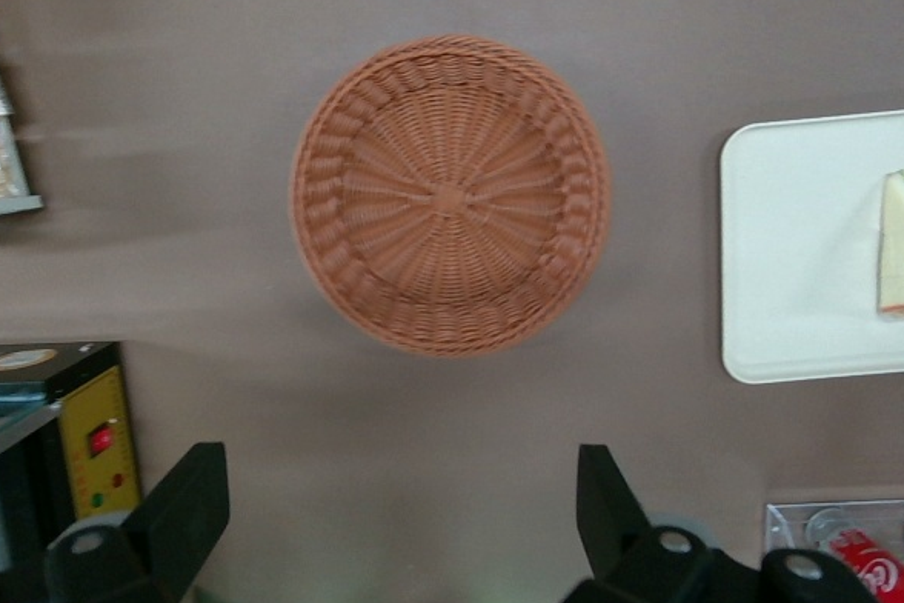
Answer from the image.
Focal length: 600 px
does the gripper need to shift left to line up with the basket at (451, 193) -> no
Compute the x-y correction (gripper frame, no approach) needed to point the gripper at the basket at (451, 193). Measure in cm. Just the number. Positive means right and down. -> 1.4, -4.9
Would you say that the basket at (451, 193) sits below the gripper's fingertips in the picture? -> no
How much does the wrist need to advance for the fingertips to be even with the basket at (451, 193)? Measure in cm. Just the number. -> 43.3
